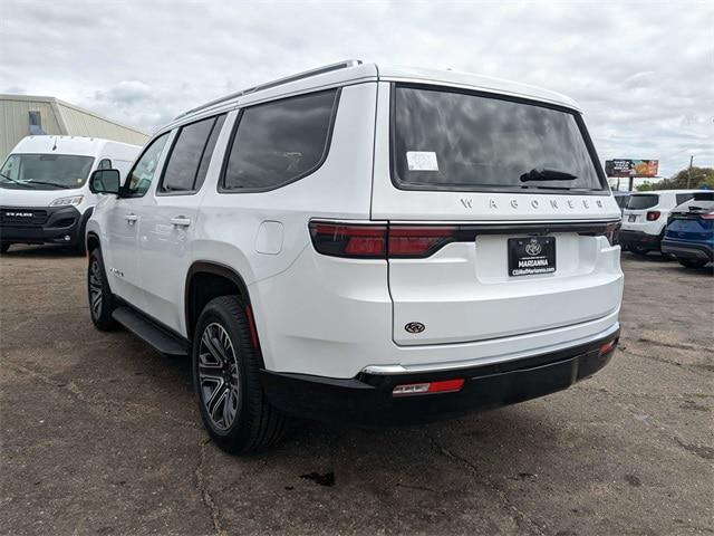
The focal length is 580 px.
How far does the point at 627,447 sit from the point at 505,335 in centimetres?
144

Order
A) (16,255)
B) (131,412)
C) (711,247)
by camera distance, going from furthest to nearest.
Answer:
(16,255), (711,247), (131,412)

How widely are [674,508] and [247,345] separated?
2.17 meters

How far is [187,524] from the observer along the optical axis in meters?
2.53

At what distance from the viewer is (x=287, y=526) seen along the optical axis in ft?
8.30

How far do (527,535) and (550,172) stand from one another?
1682 mm

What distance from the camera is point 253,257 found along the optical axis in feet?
8.86

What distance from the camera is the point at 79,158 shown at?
12.4 meters

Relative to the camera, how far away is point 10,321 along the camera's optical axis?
6082mm

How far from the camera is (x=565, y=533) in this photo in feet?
8.27

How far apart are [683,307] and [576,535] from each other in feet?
20.3

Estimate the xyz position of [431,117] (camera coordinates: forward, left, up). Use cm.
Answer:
(258, -33, 67)

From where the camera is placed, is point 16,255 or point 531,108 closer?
point 531,108

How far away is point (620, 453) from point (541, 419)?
1.77ft

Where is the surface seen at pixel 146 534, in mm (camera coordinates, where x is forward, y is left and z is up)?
(2461, 891, -1127)

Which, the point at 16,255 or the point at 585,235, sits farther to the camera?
the point at 16,255

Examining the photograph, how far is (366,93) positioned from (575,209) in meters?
1.21

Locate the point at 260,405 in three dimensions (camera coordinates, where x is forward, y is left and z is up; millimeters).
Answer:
(2797, 464, -663)

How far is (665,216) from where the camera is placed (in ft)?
43.5

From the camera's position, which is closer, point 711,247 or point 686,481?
point 686,481

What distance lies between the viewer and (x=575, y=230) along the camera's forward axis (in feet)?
9.48

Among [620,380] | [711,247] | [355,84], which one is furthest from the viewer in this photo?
[711,247]

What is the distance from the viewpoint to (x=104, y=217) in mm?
5277
